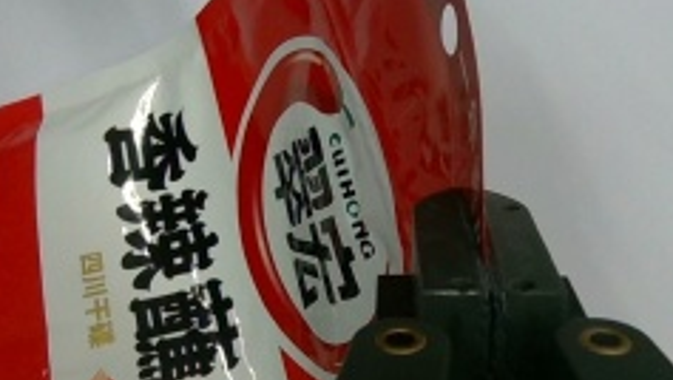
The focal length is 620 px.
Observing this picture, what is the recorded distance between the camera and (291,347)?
19.0cm

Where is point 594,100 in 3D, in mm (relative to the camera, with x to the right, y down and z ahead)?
(115, -40, 263)

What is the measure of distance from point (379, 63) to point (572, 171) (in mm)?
151

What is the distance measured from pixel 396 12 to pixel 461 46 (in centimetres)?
2.5

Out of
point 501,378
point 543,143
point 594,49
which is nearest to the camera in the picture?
point 501,378

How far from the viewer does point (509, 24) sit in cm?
27.2

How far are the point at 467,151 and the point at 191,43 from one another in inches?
6.63

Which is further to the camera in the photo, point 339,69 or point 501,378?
point 339,69

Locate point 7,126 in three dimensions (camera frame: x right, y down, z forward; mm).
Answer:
(-105, -21, 213)

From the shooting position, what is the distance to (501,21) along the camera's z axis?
0.893 feet

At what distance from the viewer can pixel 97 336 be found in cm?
18.8

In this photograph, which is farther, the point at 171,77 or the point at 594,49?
the point at 594,49

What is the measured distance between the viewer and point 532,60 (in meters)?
0.27

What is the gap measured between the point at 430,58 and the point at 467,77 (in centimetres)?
1.3

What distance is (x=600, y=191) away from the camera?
0.25 m

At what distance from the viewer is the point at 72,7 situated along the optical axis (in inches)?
9.66

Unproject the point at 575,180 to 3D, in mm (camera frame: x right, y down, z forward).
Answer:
(99, -4, 246)

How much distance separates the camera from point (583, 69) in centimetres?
26.8

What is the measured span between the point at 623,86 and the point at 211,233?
19.2 cm

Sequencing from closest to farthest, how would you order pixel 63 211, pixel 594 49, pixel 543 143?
pixel 63 211, pixel 543 143, pixel 594 49

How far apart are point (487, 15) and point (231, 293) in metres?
0.17

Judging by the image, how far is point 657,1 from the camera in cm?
29.1

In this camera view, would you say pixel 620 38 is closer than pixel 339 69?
No
